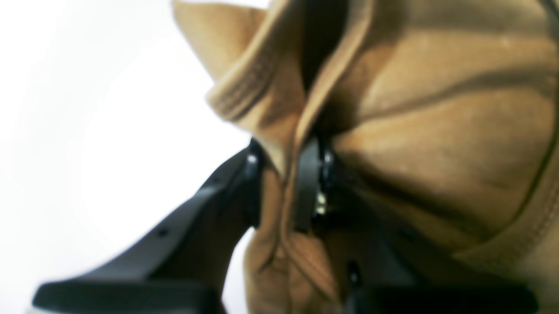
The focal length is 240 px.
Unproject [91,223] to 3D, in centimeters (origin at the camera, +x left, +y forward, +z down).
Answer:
(11.9, 14.5, 3.9)

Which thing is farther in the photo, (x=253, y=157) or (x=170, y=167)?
(x=170, y=167)

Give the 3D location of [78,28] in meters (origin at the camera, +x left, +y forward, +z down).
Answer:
(0.118, 0.134, -0.075)

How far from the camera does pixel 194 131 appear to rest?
0.128 m

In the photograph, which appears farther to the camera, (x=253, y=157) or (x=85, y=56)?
(x=85, y=56)

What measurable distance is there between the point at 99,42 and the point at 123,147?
0.197ft

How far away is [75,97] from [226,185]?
0.411 feet

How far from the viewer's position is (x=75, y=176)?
143 millimetres

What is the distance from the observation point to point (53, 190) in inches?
5.79

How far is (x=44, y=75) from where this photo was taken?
14.1 cm

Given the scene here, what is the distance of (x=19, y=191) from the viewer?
0.152m

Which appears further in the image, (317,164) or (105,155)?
(105,155)

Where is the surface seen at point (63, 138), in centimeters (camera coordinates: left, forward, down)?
(13.4, 14.2, -1.3)

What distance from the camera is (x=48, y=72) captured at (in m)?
0.140

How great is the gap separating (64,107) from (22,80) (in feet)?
0.120

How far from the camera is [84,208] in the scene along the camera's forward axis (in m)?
0.144

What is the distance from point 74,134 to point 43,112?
2.7 cm

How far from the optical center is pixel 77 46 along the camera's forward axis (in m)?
0.135

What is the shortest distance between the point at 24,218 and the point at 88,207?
0.180 ft

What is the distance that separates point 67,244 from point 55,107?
0.283 feet

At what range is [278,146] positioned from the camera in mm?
95
